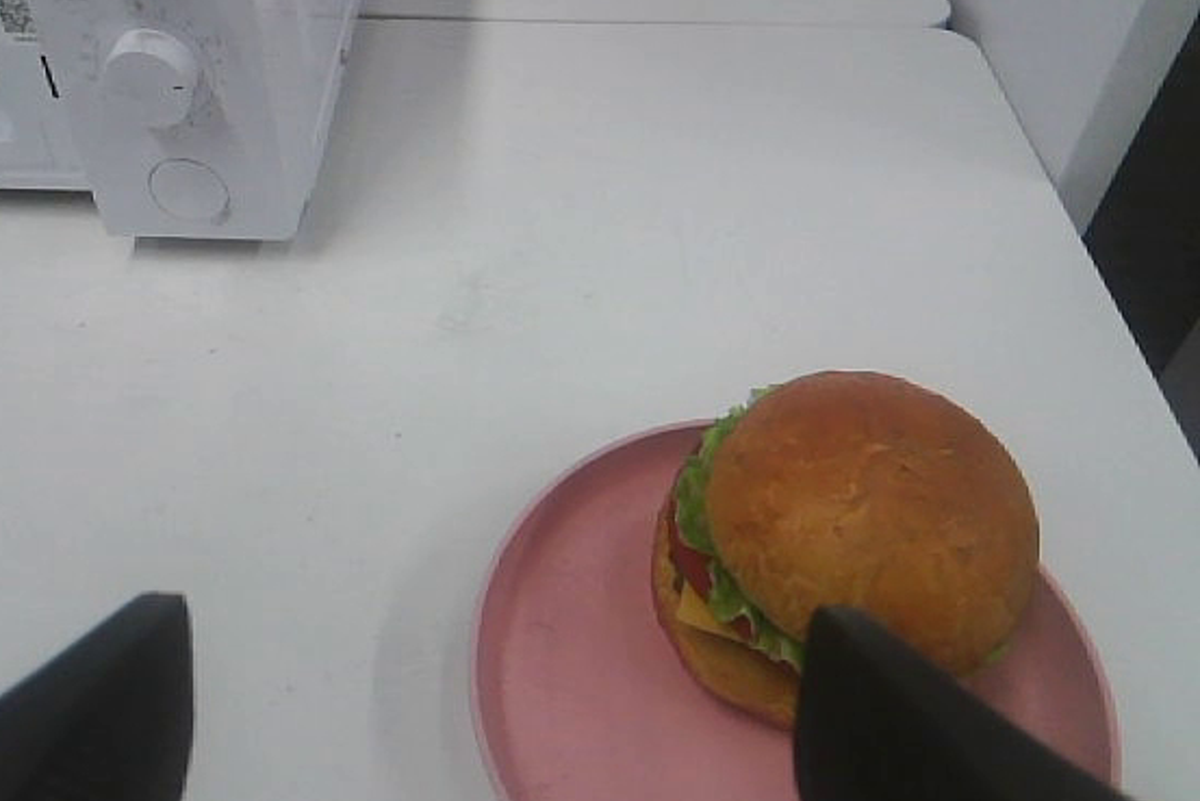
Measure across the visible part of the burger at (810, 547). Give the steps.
Actual size: about 12.2 cm
Opposite edges: (653, 593), (1027, 486)
Size in pixels = sqrt((1027 - 653)^2 + (593 - 486)^2) = 389 px
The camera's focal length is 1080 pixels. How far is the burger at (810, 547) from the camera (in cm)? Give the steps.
Depth = focal length * actual size / size in pixels = 1080 * 12.2 / 389 = 33.9 cm
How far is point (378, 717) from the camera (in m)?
0.377
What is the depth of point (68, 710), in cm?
8.8
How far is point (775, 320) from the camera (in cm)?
51.1
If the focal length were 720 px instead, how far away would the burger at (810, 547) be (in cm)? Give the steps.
Depth = focal length * actual size / size in pixels = 720 * 12.2 / 389 = 22.6 cm
